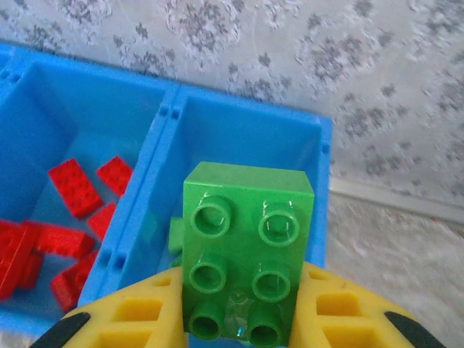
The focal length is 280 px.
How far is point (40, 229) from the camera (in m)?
0.273
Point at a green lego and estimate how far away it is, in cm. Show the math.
Pixel: (246, 239)
Endpoints: (182, 245), (302, 262)
Size in the image = √((302 - 182)² + (262 - 245)²) = 121 px
True size ≈ 3.2 cm
Depth = focal length · true size / size in the image = 280 · 3.2 / 121 = 7.4 cm
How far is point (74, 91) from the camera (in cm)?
29.8
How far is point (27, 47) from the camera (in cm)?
30.8
